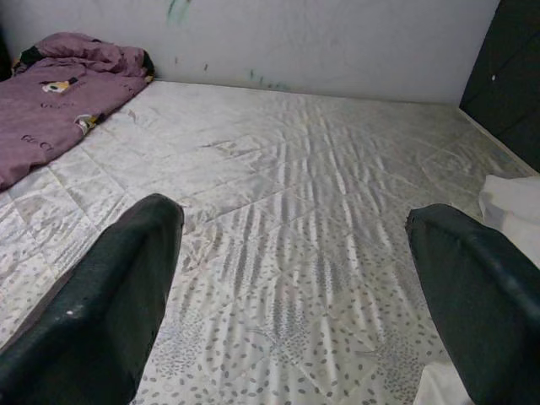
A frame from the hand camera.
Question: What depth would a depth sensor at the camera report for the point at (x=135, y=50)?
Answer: around 128.7 centimeters

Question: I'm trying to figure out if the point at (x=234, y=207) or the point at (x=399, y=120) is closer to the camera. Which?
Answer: the point at (x=234, y=207)

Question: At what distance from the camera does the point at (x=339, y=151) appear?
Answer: around 97.9 centimeters

